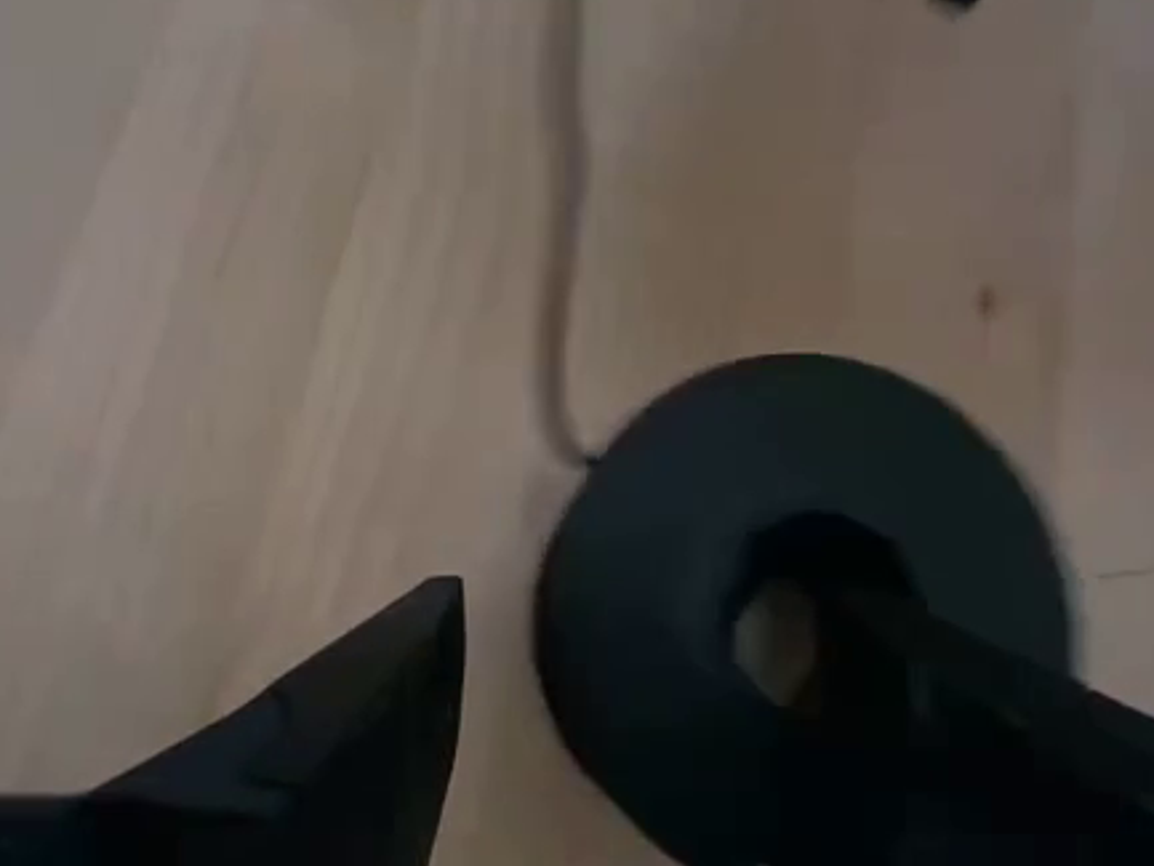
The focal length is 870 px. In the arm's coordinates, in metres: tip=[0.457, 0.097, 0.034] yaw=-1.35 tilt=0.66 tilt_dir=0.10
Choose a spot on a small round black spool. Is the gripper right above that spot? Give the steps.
Small round black spool: at (798, 472)
Spot straight below the gripper: (651, 617)
Error right in the picture: about 0.017 m
Error up in the picture: about 0.018 m
Picture right, in the arm's axes = (cos(yaw), sin(yaw)) = (cos(-1.35), sin(-1.35)) = (0.219, -0.976)
Picture up, in the arm's axes = (-sin(yaw), cos(yaw)) = (0.976, 0.219)
Move = error right * picture right + error up * picture up = 0.017 * (0.219, -0.976) + 0.018 * (0.976, 0.219) = (0.021, -0.013) m
Goal = tip + move = (0.457, 0.097) + (0.021, -0.013) = (0.478, 0.084) m
Length of the move = sqrt(0.021^2 + (-0.013)^2) = 0.025 m
Lined up (within 0.02 m)? 0.025 >= 0.02, so no
